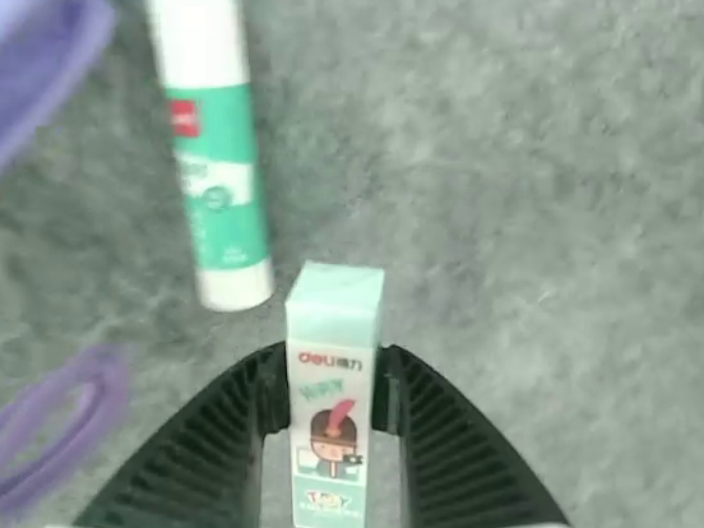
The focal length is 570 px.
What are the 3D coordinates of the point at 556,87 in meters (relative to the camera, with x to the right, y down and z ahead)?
(0.054, -0.047, 0.151)

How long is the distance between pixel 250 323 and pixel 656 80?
5.33 inches

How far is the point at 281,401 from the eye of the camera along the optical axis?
123 millimetres

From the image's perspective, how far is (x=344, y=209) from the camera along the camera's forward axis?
16.8cm

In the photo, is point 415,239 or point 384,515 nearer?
point 415,239

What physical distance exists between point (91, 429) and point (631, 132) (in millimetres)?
198

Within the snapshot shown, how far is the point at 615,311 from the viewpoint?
17.7 centimetres

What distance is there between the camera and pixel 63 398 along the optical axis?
0.657 ft

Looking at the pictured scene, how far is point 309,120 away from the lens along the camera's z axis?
15.8 cm

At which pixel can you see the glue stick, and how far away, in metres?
[213,193], 0.150 metres

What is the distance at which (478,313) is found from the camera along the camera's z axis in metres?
0.18

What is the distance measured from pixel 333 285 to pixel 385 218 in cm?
5.1

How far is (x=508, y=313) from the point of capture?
0.18 meters

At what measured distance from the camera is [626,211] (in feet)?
0.54

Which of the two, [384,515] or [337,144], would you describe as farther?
[384,515]

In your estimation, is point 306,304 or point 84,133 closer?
point 306,304

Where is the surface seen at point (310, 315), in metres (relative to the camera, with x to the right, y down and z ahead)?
(-0.008, 0.011, 0.118)

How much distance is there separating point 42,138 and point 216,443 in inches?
4.45

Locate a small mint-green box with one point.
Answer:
(332, 441)
